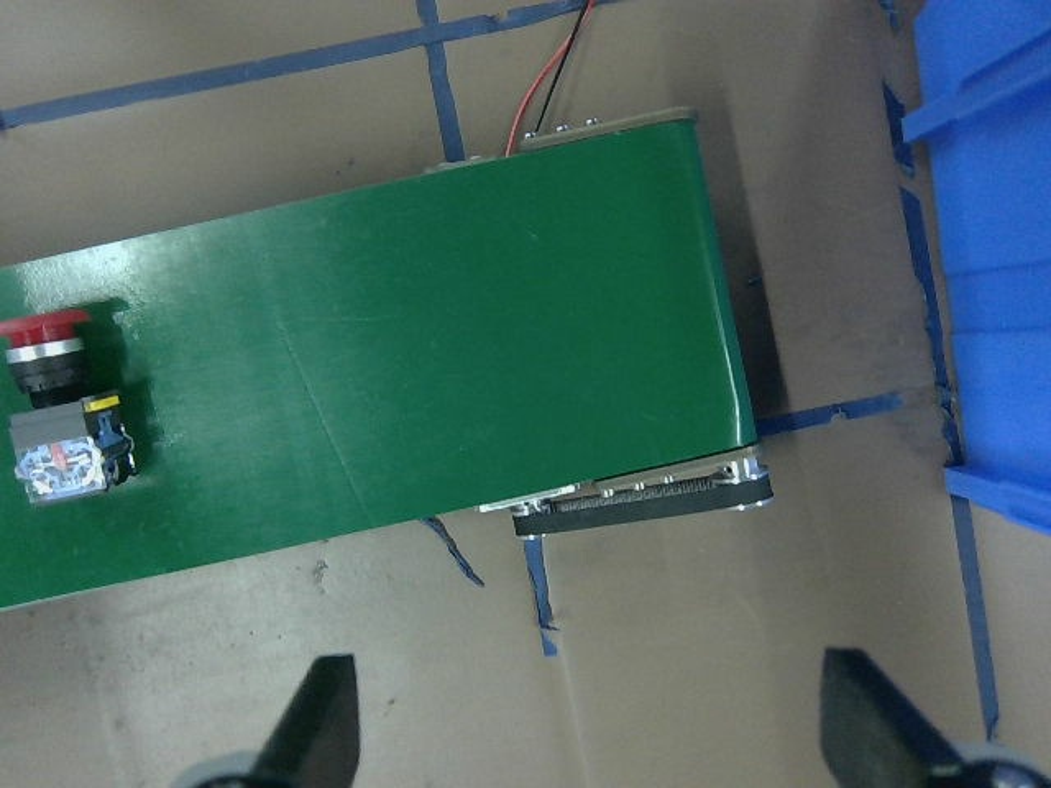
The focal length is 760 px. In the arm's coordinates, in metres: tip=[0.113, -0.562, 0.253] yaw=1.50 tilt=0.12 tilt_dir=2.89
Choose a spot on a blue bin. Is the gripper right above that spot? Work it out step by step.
Blue bin: pixel (982, 119)
Where the gripper would land: (546, 513)
Offset right in the picture ≈ 0.209 m
Offset up in the picture ≈ 0.183 m
Picture right, in the arm's axes = (cos(yaw), sin(yaw)) = (cos(1.50), sin(1.50)) = (0.071, 0.997)
Picture up, in the arm's axes = (-sin(yaw), cos(yaw)) = (-0.997, 0.071)
Move = offset right · picture right + offset up · picture up = 0.209 · (0.071, 0.997) + 0.183 · (-0.997, 0.071) = (-0.168, 0.221) m
Goal = tip + move = (0.113, -0.562) + (-0.168, 0.221) = (-0.055, -0.341) m
Distance to move = √((-0.168)² + 0.221²) = 0.278 m
Lined up (within 0.02 m)? 0.278 ≥ 0.02, so no
